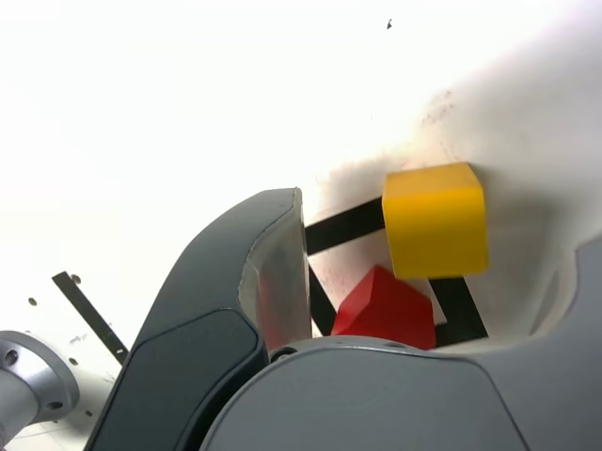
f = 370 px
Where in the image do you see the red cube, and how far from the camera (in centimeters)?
(385, 311), 18.4 centimeters
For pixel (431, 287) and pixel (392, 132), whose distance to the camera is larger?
pixel (431, 287)
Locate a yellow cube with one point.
(435, 220)
